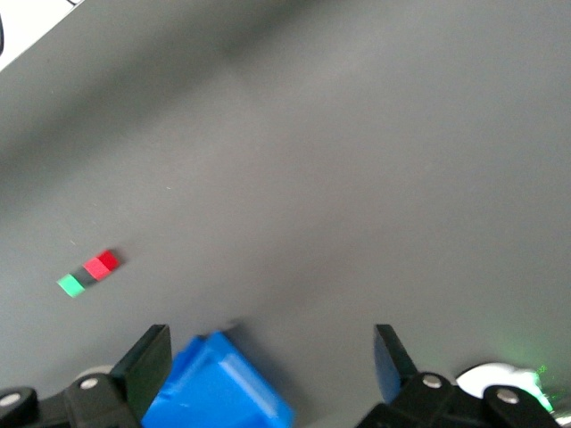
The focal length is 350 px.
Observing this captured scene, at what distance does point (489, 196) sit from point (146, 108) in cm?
59.9

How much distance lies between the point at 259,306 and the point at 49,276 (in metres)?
0.419

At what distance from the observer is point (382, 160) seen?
22.81 inches

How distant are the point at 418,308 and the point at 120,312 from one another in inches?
23.22

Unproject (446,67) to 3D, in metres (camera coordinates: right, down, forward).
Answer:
(0.247, -0.230, 0.532)

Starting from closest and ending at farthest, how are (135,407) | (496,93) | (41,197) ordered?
1. (135,407)
2. (496,93)
3. (41,197)

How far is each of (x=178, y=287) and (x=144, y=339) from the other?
0.564 meters

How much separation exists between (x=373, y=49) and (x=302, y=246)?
0.346 metres

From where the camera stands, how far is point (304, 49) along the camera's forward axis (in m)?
0.534

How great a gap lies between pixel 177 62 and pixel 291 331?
20.81 inches

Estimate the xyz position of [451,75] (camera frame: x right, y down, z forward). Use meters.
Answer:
(0.256, -0.219, 0.535)

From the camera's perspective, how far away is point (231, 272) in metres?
0.655

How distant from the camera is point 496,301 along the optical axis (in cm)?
64.8

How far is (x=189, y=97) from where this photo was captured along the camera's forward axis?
1.847ft

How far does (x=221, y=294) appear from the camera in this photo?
0.670 meters

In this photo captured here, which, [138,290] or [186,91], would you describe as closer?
[186,91]

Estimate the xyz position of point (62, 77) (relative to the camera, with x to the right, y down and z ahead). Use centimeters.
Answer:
(-37.0, -22.8, 56.3)

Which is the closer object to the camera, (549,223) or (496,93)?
(496,93)

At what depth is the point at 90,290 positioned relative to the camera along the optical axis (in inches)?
26.80

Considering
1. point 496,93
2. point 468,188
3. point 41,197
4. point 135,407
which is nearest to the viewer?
point 135,407

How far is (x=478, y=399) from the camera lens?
0.104 m

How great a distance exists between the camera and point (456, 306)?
2.147ft
